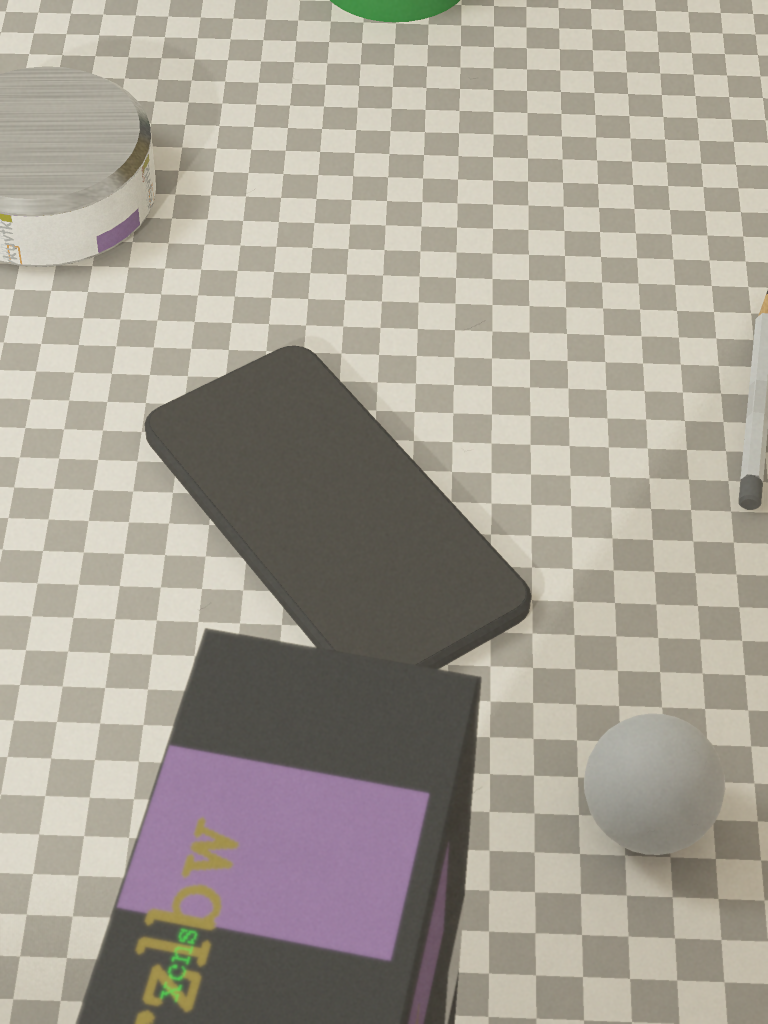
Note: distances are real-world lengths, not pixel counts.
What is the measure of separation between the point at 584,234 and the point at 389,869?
1.552ft

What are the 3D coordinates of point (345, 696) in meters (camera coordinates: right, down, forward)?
(-0.008, 0.038, 0.443)

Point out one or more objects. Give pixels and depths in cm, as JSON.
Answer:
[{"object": "phone", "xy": [336, 514], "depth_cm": 74.7}]

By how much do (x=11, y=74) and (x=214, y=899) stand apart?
1.696 feet

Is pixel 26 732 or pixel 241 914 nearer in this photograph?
pixel 241 914

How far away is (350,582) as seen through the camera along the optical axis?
2.389ft

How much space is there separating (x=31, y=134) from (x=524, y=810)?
333mm

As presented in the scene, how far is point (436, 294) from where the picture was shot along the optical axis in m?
0.827

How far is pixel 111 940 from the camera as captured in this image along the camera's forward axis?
0.407 meters

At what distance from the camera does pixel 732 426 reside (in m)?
0.786

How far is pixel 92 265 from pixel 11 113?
2.64 inches

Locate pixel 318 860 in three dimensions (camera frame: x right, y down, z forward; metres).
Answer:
(-0.013, 0.067, 0.418)

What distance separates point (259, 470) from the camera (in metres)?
0.759

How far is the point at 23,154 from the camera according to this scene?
823 millimetres

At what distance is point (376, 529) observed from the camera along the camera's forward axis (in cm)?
74.3

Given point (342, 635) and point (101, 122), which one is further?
point (101, 122)

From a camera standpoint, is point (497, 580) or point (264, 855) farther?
point (497, 580)

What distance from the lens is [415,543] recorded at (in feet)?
2.425
